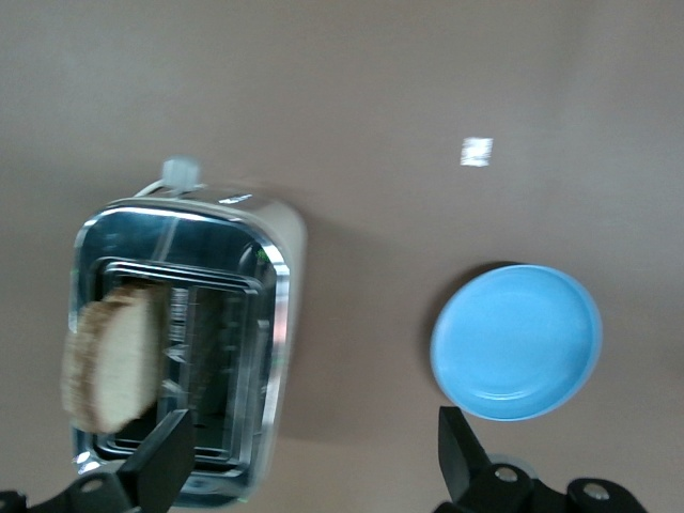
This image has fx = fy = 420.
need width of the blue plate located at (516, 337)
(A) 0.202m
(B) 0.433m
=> A
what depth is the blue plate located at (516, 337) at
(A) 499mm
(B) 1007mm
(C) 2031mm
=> A
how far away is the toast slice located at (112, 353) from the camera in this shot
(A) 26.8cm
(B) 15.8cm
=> A
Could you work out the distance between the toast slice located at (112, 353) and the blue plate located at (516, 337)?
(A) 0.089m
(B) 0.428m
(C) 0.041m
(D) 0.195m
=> B
